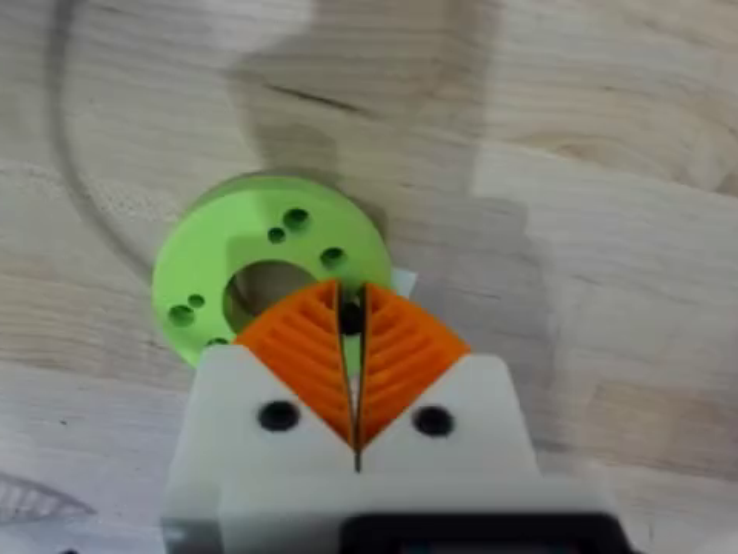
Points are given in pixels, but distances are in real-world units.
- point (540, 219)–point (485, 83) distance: 0.057 metres.
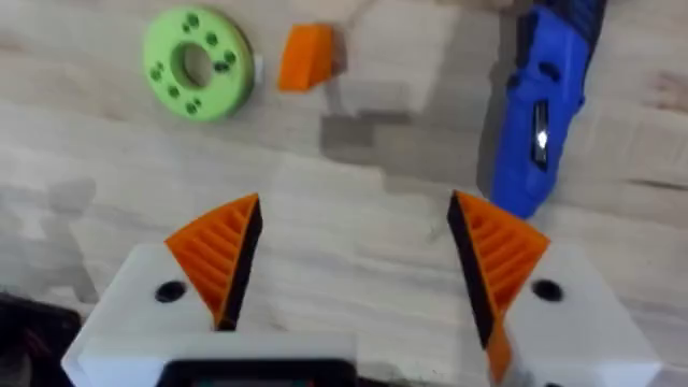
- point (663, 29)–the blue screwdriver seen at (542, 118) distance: 0.113 metres.
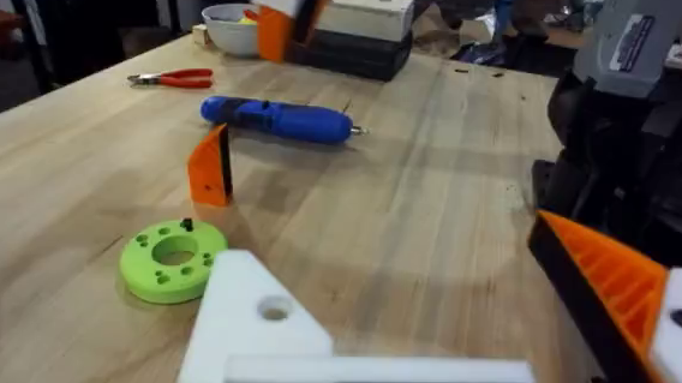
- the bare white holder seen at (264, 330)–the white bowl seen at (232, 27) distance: 0.758 metres.
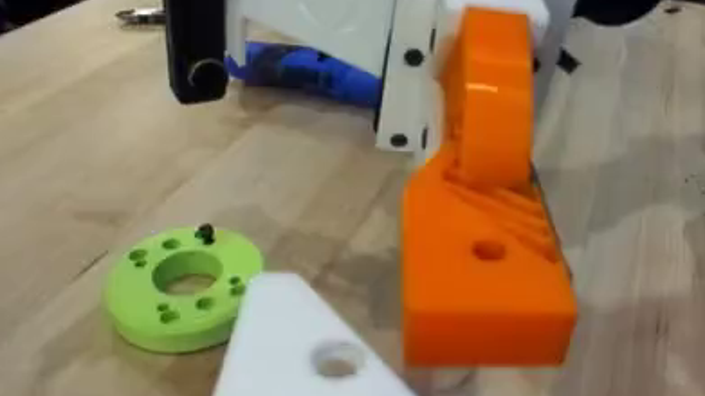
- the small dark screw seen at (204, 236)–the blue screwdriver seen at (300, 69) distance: 0.230 metres.
